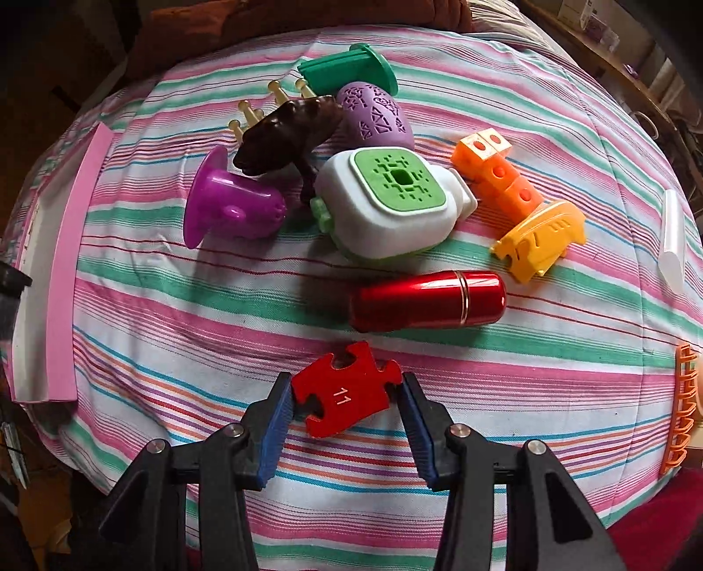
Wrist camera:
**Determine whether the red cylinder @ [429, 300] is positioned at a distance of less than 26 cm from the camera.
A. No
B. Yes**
B

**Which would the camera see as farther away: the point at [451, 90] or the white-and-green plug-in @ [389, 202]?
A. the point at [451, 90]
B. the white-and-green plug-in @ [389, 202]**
A

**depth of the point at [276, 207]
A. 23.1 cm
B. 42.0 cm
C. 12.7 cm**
C

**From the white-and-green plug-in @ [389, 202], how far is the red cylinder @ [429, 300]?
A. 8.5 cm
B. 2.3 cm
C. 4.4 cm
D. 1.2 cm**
C

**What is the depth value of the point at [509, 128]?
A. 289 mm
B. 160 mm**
B

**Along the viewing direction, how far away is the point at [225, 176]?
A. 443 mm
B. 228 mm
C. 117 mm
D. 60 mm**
C

